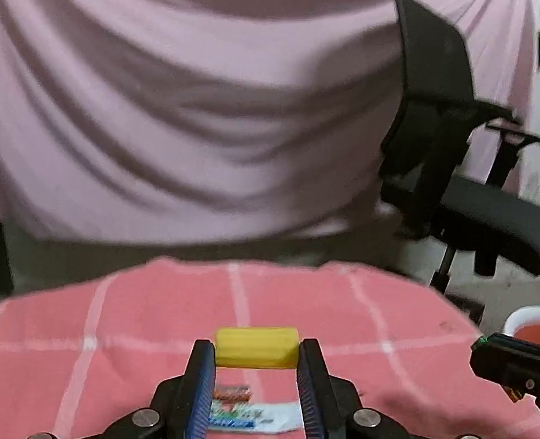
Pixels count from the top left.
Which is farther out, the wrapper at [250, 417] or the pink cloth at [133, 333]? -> the pink cloth
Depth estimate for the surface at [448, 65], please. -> 82.3 cm
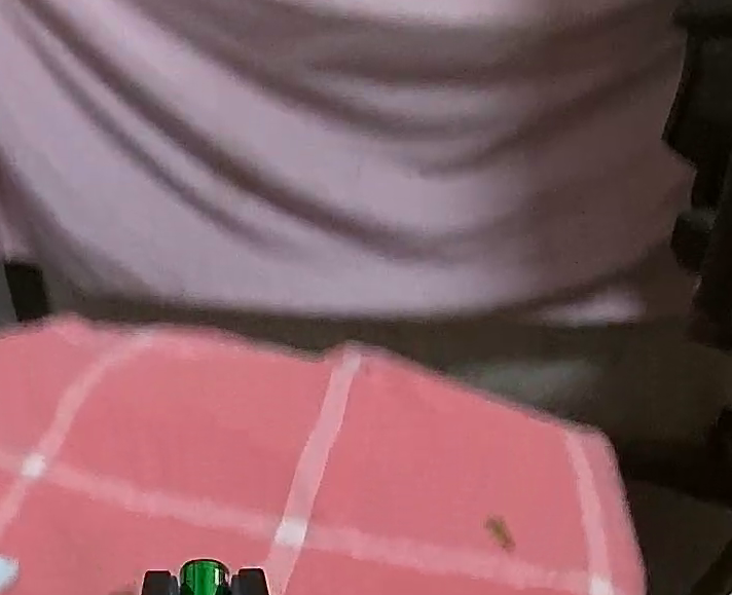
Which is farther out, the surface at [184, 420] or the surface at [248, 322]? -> the surface at [248, 322]
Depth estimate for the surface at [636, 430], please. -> 104.8 cm
